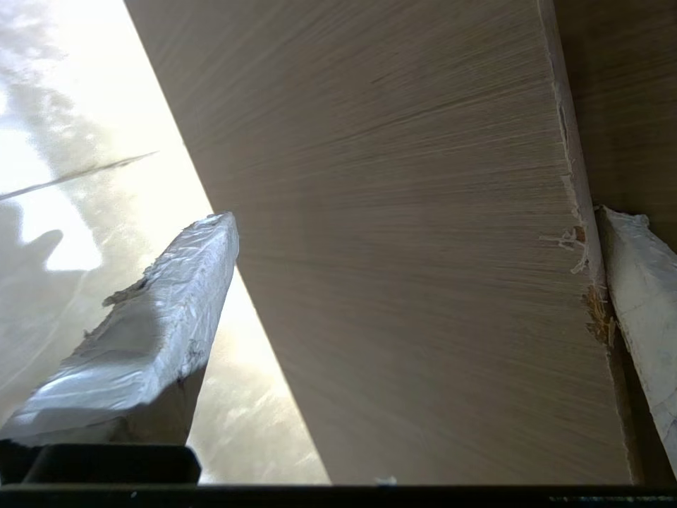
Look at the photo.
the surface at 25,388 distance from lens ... 425 mm
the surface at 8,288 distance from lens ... 419 mm
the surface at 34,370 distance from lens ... 429 mm
